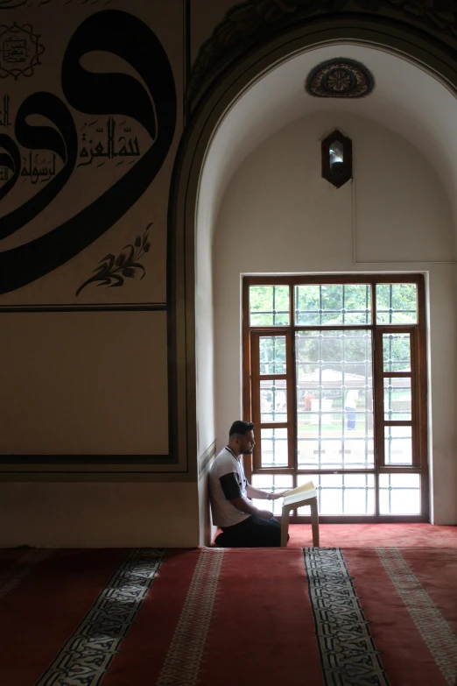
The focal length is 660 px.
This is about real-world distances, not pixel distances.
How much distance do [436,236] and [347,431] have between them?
186 cm

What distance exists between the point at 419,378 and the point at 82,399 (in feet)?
9.87

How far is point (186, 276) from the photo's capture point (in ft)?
14.1

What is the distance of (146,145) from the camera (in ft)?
14.1

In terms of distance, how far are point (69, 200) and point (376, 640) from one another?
3.17 meters

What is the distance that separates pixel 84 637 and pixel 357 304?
3816 mm

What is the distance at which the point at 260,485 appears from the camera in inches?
231

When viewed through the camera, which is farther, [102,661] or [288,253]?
[288,253]

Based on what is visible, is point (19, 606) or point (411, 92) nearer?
point (19, 606)

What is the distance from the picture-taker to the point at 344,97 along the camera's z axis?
17.7 feet

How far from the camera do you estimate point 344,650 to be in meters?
2.73

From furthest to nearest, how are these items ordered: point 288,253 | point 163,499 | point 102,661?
point 288,253 > point 163,499 > point 102,661

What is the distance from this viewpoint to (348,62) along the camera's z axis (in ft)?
15.6

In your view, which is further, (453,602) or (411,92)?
(411,92)

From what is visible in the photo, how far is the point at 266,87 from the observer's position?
15.4ft

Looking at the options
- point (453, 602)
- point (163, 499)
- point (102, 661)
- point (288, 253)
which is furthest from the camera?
point (288, 253)

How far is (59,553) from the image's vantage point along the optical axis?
4164 millimetres

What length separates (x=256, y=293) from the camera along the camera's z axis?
589 cm

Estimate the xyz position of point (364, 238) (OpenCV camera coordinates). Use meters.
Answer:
(1.18, -0.90, 5.68)

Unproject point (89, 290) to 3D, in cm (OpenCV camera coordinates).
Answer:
(-91, -35, 432)

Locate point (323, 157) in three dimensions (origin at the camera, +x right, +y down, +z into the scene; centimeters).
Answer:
(83, -162, 571)

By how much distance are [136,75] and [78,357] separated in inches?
74.6

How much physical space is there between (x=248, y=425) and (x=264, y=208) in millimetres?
2072
